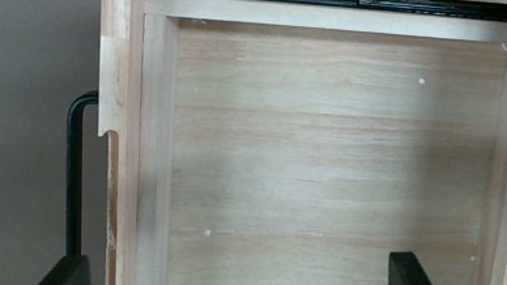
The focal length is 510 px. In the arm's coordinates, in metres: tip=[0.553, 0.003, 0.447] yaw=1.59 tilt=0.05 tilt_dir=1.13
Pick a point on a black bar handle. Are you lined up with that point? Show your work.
Black bar handle: at (73, 173)
Spot straight below the gripper: (243, 86)
Error right in the image ≈ -0.119 m
Error up in the image ≈ -0.049 m
Image right, in the arm's axes = (cos(yaw), sin(yaw)) = (cos(1.59), sin(1.59)) = (-0.019, 1.000)
Image up, in the arm's axes = (-sin(yaw), cos(yaw)) = (-1.000, -0.019)
Move = error right * image right + error up * image up = -0.119 * (-0.019, 1.000) + (-0.049) * (-1.000, -0.019) = (0.051, -0.118) m
Target = tip + move = (0.553, 0.003) + (0.051, -0.118) = (0.604, -0.115) m
Length of the move = sqrt(0.051^2 + (-0.118)^2) = 0.129 m
Lined up (within 0.02 m)? 0.129 >= 0.02, so no
